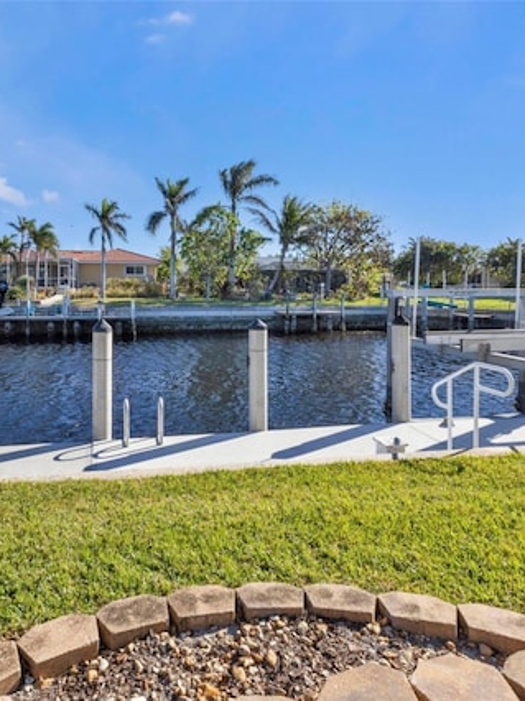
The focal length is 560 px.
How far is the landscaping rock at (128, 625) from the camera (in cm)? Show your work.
Edges: (98, 629), (168, 609)
Actual size ≈ 36.4 cm
Apparent size = sqrt((168 - 98)^2 + (629 - 609)^2) = 73 px
Distance from the camera = focal length * actual size / apparent size = 560 * 36.4 / 73 = 279.2 cm
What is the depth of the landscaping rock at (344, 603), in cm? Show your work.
Edges: (305, 597), (376, 607)
Actual size ≈ 37.6 cm
Apparent size = sqrt((376 - 305)^2 + (607 - 597)^2) = 72 px
Distance from the camera = focal length * actual size / apparent size = 560 * 37.6 / 72 = 292.4 cm
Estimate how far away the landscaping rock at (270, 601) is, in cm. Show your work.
Edges: (236, 602), (304, 597)
Actual size ≈ 35.7 cm
Apparent size = sqrt((304 - 236)^2 + (602 - 597)^2) = 68 px
Distance from the camera = focal length * actual size / apparent size = 560 * 35.7 / 68 = 294.0 cm
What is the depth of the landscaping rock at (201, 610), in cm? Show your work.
Edges: (168, 610), (236, 602)
Actual size ≈ 34.9 cm
Apparent size = sqrt((236 - 168)^2 + (610 - 602)^2) = 68 px
Distance from the camera = focal length * actual size / apparent size = 560 * 34.9 / 68 = 287.4 cm
